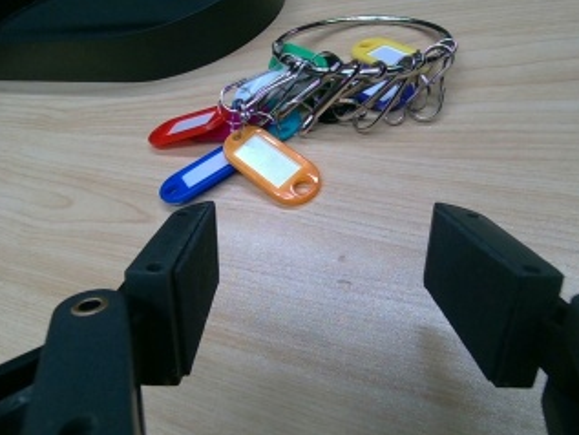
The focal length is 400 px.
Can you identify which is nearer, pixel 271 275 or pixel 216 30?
pixel 271 275

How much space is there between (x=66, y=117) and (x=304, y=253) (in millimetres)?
184

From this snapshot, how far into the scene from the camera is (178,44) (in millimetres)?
226

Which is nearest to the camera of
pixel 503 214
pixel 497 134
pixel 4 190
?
pixel 503 214

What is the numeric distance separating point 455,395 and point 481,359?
36mm

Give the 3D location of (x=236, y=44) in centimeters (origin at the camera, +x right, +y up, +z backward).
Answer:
(-3.2, 10.5, -24.0)

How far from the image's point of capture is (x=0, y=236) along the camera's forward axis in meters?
0.186

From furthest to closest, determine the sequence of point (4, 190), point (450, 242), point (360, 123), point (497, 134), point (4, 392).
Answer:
point (4, 190)
point (360, 123)
point (497, 134)
point (450, 242)
point (4, 392)

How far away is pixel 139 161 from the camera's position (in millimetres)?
197

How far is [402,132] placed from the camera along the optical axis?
168mm

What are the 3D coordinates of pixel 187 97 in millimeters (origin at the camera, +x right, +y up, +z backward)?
(-57, 67, -223)

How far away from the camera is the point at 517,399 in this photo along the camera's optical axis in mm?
102

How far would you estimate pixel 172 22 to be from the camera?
0.709 ft

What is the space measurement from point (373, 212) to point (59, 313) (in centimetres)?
10.9

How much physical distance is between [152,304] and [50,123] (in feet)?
0.723

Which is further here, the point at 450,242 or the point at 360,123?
the point at 360,123

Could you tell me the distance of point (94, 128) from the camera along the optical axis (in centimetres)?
22.4

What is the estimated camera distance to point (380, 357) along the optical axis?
0.381ft

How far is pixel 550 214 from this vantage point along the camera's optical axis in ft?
0.430

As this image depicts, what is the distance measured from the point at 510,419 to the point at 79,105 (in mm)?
266

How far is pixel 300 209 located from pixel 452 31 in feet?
0.435

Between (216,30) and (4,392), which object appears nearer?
(4,392)

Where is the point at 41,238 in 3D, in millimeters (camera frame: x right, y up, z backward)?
(-112, -10, -179)
